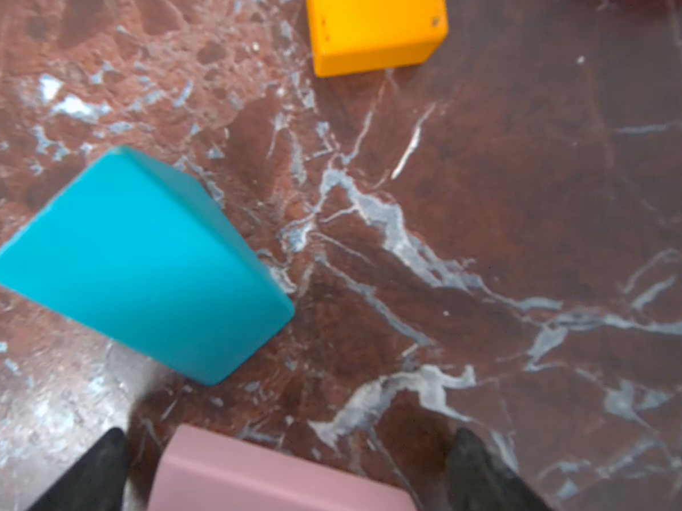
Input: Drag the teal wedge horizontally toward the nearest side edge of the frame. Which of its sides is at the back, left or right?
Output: Right.
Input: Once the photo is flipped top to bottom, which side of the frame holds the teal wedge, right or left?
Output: Left.
